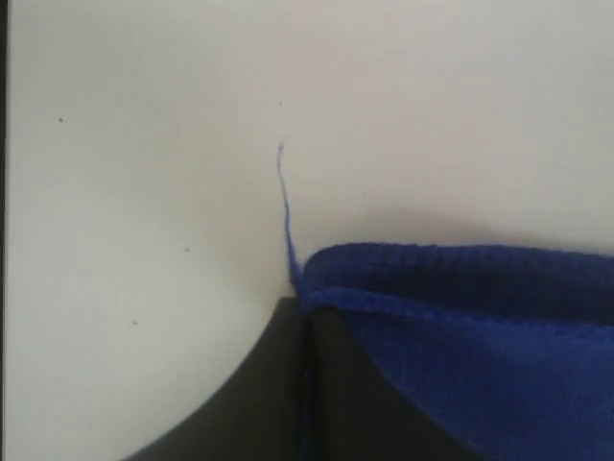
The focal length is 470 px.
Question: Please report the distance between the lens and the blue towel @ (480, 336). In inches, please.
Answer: 5.1 in.

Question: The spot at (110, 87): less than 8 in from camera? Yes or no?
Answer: Yes.

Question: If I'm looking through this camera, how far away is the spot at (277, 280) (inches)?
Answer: 5.5 in.

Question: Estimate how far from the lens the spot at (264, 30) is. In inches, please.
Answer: 5.1 in.

